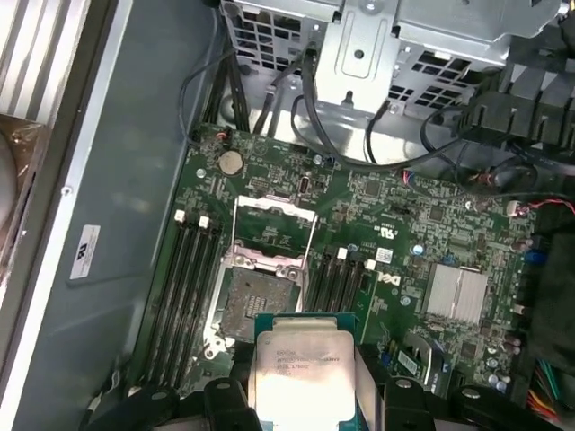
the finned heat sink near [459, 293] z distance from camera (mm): 290
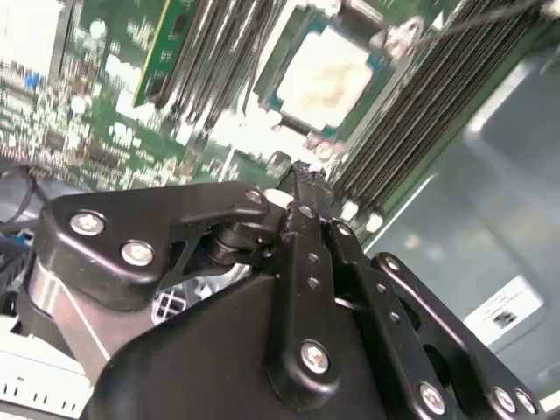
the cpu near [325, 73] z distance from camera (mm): 192
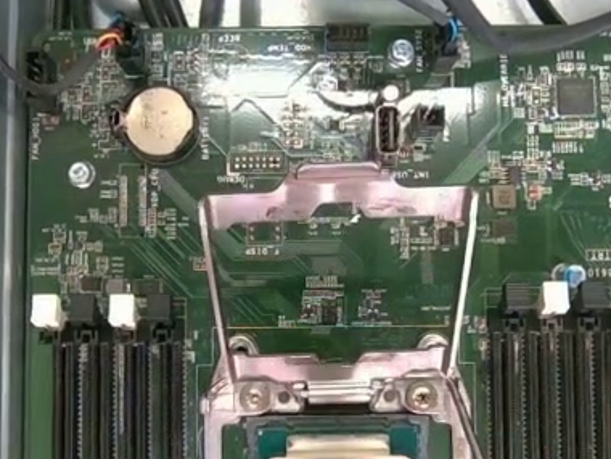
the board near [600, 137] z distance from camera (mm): 190
